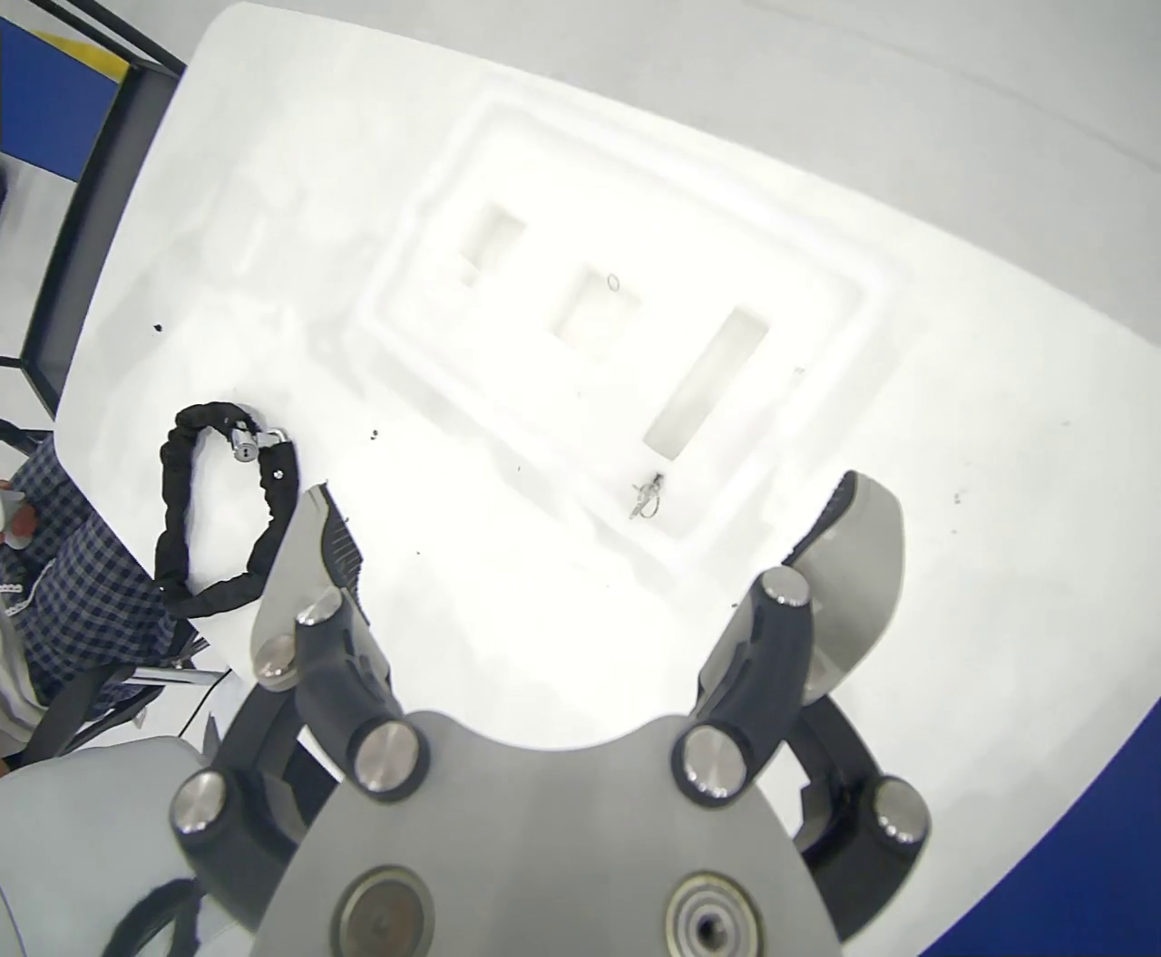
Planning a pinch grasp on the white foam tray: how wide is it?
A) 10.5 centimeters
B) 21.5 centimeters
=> B)
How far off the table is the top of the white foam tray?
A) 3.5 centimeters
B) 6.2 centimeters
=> A)
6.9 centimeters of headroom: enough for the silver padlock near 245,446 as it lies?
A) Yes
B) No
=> A)
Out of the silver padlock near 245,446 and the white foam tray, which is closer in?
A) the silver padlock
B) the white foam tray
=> B)
